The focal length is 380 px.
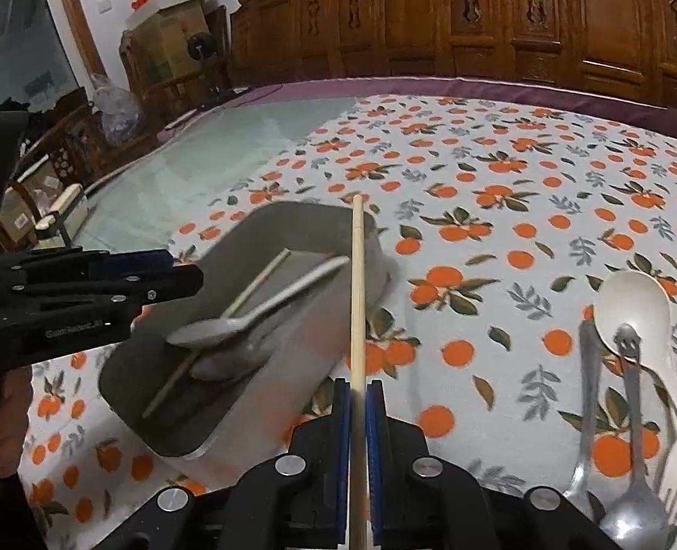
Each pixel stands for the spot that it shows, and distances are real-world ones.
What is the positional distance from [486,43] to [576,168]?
943mm

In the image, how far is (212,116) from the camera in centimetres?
93.2

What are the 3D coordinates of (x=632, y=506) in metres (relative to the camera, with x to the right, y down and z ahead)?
(0.150, 0.116, 0.119)

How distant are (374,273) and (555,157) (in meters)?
0.296

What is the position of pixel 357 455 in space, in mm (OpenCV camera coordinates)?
(5, 56, 107)

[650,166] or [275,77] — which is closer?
[650,166]

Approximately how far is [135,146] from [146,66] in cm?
48.6

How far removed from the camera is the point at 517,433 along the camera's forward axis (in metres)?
0.175

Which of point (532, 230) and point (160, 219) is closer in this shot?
point (532, 230)

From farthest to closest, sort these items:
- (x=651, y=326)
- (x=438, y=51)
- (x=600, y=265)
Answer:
(x=438, y=51) > (x=600, y=265) > (x=651, y=326)

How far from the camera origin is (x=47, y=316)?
0.114 m

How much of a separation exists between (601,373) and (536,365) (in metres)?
0.044

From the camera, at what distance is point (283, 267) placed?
33.1 cm

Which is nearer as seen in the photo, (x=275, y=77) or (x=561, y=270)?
(x=561, y=270)

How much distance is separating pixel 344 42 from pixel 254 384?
1540 millimetres

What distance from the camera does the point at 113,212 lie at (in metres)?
0.615

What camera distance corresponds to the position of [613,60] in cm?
75.7

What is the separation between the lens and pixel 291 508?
6.7 centimetres

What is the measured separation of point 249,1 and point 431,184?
71.37 inches

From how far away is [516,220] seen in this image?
308 mm

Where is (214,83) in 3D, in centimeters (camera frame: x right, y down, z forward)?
(-65.9, -101.6, 172.8)

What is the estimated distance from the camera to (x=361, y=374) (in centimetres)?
12.7

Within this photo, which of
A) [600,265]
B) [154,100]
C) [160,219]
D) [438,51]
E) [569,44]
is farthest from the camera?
[154,100]
